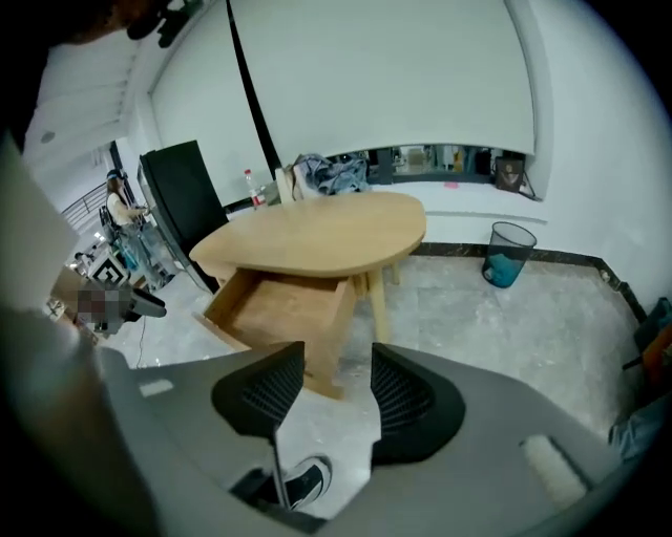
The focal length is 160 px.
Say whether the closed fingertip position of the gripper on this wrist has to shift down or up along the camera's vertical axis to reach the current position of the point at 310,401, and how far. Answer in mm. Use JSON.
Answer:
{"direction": "down", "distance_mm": 408}

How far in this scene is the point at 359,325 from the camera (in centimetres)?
64.1

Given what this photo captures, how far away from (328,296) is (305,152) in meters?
1.09

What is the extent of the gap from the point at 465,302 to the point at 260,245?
2.739 feet

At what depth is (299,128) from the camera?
0.85 metres

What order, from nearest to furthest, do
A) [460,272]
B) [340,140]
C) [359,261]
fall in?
[359,261], [460,272], [340,140]

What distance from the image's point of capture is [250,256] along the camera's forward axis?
35.8 cm

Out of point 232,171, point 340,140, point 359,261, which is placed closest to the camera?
point 359,261

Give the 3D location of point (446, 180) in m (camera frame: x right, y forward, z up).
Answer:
(0.693, 0.831, 0.541)

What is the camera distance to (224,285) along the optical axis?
359mm

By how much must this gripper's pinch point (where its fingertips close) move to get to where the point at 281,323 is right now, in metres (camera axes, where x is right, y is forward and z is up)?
(-0.113, 0.200, -0.071)

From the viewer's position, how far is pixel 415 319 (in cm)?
60.0

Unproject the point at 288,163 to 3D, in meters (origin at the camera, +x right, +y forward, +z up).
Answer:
(-0.395, 1.062, 0.785)

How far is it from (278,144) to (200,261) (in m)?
1.04

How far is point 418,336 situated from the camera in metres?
0.54

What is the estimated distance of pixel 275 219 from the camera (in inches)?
22.49

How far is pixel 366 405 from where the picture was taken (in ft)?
1.28

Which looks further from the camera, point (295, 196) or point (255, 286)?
point (295, 196)

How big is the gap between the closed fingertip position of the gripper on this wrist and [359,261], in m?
0.16

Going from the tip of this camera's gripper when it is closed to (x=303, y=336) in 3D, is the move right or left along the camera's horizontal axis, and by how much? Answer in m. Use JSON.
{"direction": "left", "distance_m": 0.059}

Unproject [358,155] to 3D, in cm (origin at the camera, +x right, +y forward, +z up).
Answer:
(12.7, 92.0, 72.3)

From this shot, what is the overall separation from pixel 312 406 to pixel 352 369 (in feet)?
0.61

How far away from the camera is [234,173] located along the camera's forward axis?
3.789 ft

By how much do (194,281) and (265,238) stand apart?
1.21 m

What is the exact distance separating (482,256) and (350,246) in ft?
3.21

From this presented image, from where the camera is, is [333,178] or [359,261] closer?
[359,261]

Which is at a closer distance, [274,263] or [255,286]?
[274,263]
